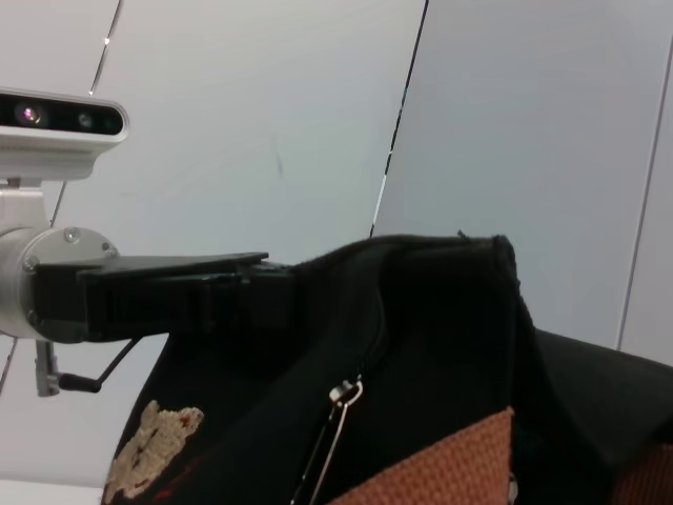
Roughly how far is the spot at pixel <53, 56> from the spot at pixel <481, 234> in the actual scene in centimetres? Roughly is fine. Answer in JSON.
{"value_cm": 51}
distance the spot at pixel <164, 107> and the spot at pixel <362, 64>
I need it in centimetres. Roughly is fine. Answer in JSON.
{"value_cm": 30}
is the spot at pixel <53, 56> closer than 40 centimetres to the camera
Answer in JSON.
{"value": false}
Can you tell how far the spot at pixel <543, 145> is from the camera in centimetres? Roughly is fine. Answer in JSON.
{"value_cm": 72}
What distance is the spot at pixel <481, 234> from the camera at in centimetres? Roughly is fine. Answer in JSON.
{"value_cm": 75}
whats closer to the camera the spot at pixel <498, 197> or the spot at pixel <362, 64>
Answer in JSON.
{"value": "spot at pixel <498, 197>"}
